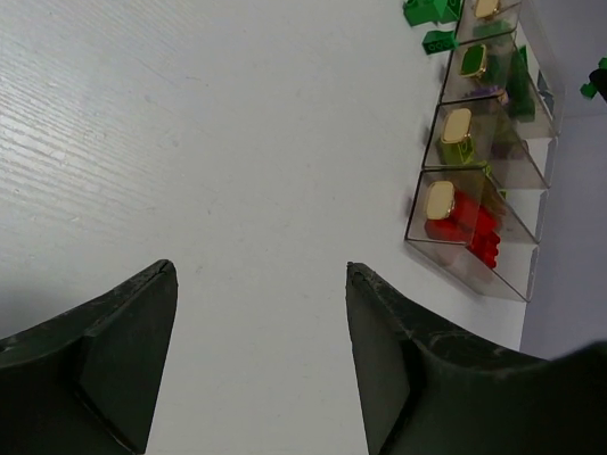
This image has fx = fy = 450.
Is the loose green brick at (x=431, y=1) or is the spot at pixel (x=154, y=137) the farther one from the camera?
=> loose green brick at (x=431, y=1)
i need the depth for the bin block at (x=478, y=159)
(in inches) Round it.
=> 17
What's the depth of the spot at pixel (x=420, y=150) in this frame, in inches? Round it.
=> 19
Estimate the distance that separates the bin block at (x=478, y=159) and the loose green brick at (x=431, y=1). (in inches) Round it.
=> 6
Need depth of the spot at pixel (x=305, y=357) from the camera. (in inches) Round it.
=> 14
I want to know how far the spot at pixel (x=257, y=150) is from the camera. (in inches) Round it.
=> 12
